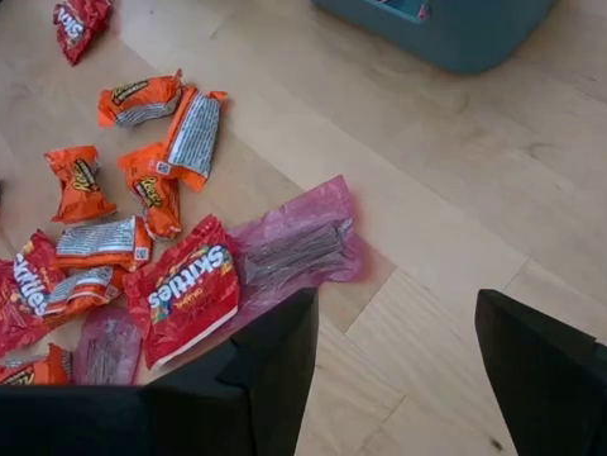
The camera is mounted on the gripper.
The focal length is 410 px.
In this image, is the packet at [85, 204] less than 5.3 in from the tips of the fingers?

no

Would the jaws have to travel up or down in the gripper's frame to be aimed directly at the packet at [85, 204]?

down

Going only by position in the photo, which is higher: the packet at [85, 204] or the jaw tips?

the packet at [85, 204]

